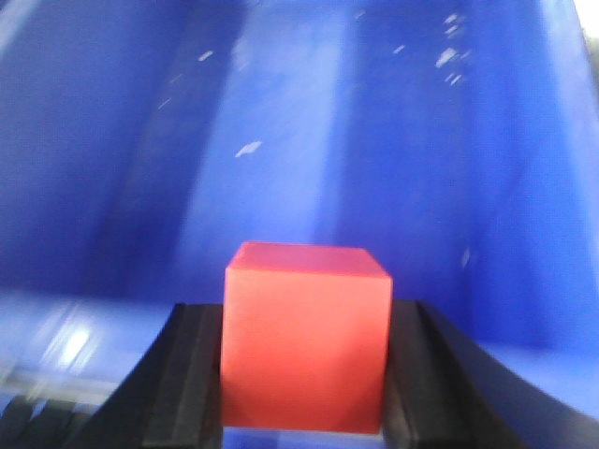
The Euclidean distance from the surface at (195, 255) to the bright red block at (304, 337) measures 31.0 cm.
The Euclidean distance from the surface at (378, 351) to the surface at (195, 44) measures 50.6 cm.
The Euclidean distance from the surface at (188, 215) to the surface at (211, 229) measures 2.6 cm.
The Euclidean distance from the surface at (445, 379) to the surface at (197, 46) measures 51.2 cm.
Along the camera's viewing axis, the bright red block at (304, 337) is 9.5 cm out.
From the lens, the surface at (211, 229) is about 40.4 cm away.
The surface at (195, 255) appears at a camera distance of 39.1 cm.
